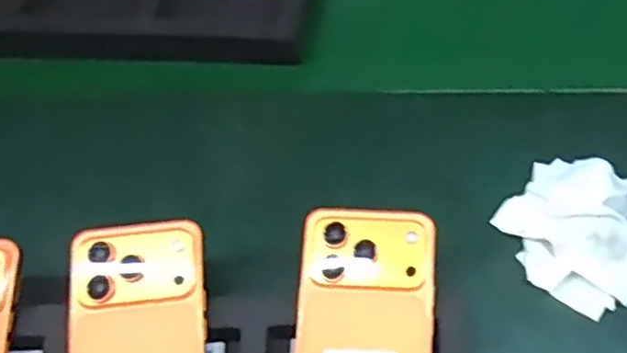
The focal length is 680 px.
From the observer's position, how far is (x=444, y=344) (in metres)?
0.379

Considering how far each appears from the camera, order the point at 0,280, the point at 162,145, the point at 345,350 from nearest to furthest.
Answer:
the point at 345,350 → the point at 0,280 → the point at 162,145

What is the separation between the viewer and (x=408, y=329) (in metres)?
0.380

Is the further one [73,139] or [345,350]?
[73,139]

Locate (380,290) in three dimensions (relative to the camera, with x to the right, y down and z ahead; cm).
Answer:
(3.9, 6.6, 38.9)

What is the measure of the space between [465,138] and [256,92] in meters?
0.163

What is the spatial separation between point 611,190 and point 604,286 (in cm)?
6.4

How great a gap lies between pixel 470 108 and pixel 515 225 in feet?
0.349

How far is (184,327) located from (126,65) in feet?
0.888

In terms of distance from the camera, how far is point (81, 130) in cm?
56.1

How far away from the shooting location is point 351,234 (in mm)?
401

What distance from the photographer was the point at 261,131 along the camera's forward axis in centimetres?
51.5

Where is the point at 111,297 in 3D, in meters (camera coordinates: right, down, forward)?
(-0.117, 0.071, 0.405)

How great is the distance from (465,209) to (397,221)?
0.260 ft

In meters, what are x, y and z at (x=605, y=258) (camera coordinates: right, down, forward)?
(0.188, 0.052, 0.415)

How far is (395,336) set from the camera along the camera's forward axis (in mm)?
379

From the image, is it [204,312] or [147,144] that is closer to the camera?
[204,312]

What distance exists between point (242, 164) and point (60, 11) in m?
0.233

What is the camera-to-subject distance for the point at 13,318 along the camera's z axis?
0.417 m

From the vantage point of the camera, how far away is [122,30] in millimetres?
595

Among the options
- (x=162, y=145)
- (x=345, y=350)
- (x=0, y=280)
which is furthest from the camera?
(x=162, y=145)

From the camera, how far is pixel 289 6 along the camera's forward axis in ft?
1.890

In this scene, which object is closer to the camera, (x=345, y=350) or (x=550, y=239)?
(x=345, y=350)
